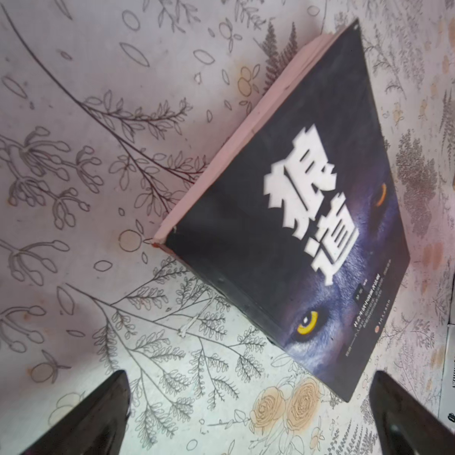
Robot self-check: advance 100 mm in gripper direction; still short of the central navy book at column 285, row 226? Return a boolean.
False
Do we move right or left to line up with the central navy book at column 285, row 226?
Right.
